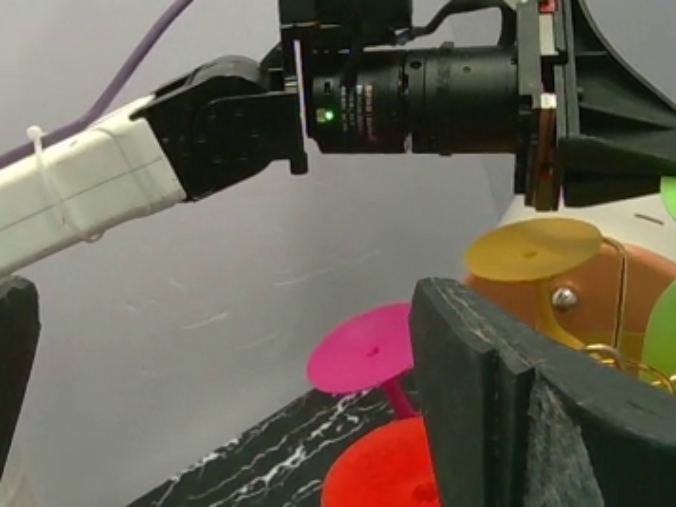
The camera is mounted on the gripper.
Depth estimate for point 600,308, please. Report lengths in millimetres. 614 mm.
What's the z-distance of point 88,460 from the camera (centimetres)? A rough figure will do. 88 cm.
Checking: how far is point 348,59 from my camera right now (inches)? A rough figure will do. 15 in.
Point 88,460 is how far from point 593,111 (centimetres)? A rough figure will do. 74 cm.
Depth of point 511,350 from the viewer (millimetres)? 103 mm.
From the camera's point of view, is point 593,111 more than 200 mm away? Yes.
